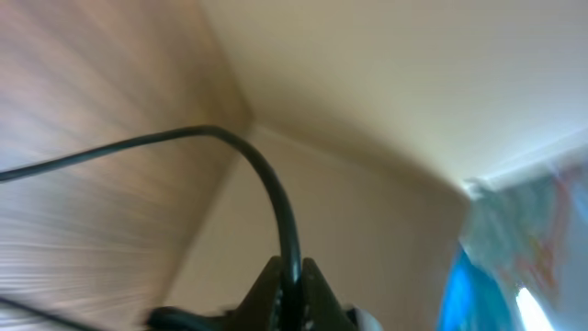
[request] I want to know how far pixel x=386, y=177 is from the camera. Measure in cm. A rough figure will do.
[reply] 100
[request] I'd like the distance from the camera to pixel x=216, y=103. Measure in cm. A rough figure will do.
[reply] 77
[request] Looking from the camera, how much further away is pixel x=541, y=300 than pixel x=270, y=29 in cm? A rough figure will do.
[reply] 151
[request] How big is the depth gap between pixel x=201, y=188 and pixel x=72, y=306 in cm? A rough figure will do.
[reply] 30
